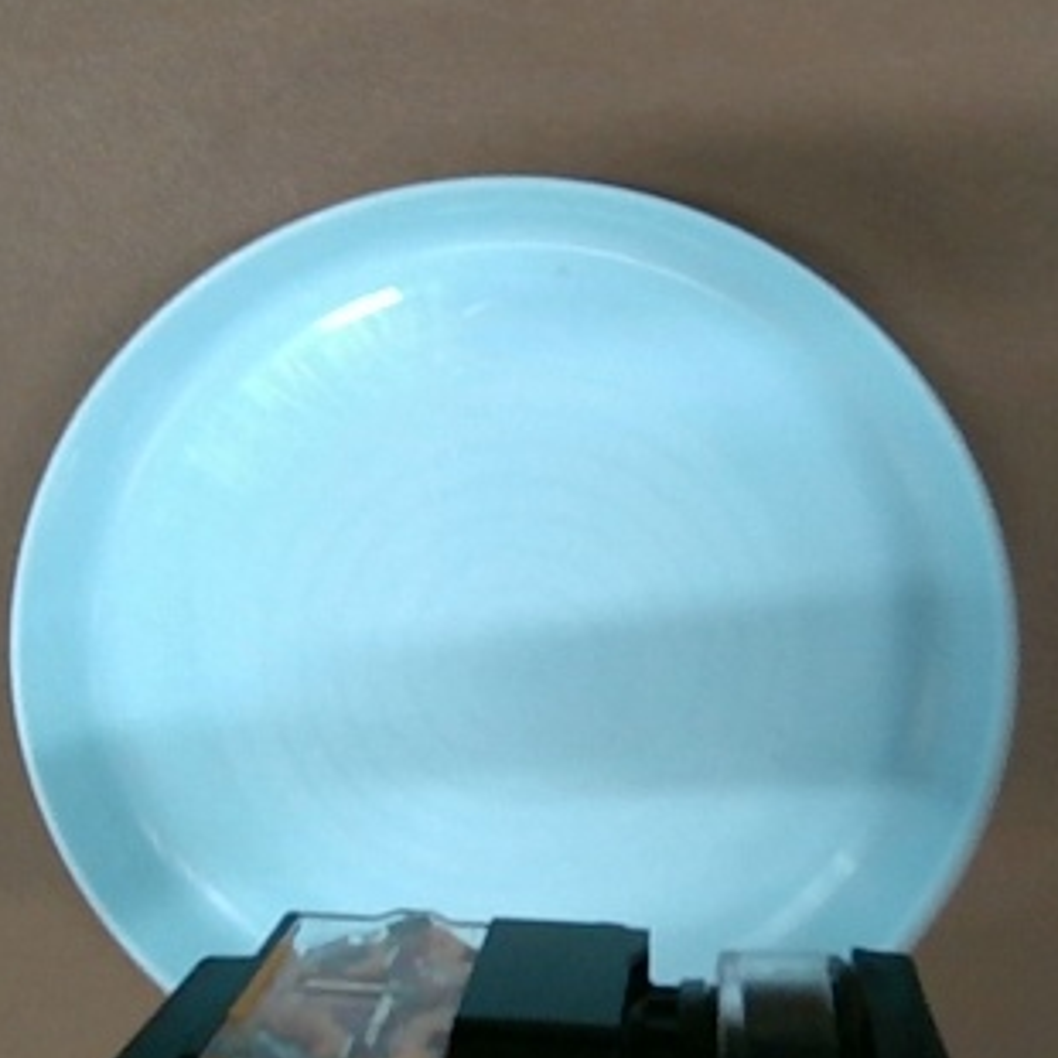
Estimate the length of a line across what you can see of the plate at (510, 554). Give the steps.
True size ≈ 18.0 cm
Edges: (14, 586), (1007, 572)
Apparent size = √((1007 − 14)² + (586 − 572)²) = 993 px
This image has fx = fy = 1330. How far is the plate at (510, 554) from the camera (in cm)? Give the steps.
Depth = focal length × true size ÷ apparent size = 1330 × 18.0 ÷ 993 = 24.1 cm
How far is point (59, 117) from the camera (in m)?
0.233
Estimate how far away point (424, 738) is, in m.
0.259
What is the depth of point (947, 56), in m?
0.238
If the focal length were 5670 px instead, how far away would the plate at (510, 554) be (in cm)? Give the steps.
Depth = focal length × true size ÷ apparent size = 5670 × 18.0 ÷ 993 = 102.8 cm
